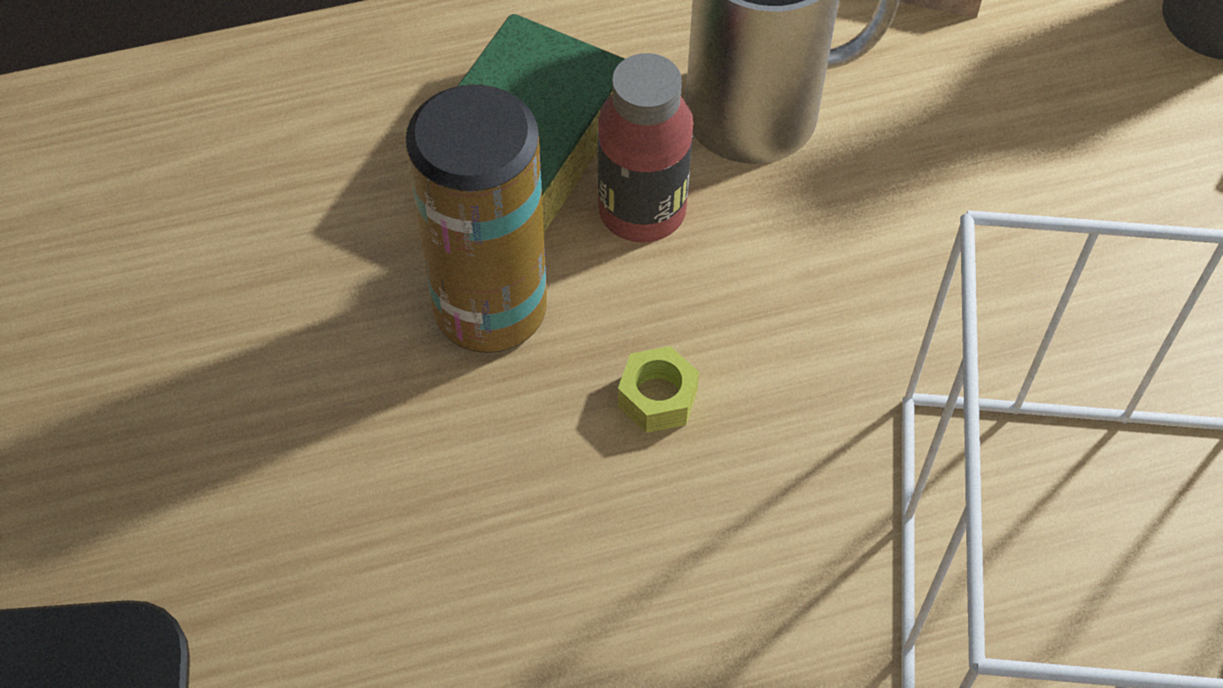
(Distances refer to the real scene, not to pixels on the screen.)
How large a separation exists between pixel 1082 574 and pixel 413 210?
0.351 meters

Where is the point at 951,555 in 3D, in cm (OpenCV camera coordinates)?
(12.3, 7.7, 61.2)

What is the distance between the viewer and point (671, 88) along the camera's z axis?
2.402 feet

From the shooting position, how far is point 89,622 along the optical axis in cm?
69.5

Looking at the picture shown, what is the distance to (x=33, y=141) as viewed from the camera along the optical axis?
2.736ft

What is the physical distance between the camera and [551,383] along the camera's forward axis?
2.511 feet

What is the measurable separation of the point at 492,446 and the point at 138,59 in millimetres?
291

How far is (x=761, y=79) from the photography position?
2.539 ft

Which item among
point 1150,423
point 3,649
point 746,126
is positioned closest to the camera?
point 3,649

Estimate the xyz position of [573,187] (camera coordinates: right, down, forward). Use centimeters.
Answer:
(-1.8, -7.6, 81.8)

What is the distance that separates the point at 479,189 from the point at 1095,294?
31.0 centimetres

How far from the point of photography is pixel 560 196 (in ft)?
2.642

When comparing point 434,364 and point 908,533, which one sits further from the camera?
point 434,364

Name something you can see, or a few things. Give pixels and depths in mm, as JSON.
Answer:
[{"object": "bottle", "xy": [644, 150], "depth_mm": 746}, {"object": "can", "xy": [480, 215], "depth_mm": 676}]

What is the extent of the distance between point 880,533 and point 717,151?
8.40 inches

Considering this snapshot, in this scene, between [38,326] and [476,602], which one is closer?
[476,602]

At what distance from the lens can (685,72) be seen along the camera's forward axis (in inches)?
33.82

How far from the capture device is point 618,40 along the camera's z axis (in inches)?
34.23
